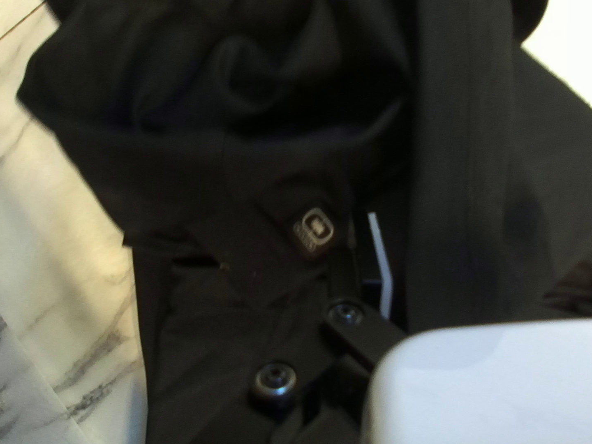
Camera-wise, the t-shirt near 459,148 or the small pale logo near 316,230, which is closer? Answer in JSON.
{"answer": "t-shirt"}

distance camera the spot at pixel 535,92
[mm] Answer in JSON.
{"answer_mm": 196}

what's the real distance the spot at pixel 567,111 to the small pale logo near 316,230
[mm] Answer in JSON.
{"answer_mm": 125}

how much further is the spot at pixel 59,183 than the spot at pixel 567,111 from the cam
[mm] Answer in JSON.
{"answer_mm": 74}

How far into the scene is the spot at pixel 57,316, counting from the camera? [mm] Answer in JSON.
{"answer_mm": 288}

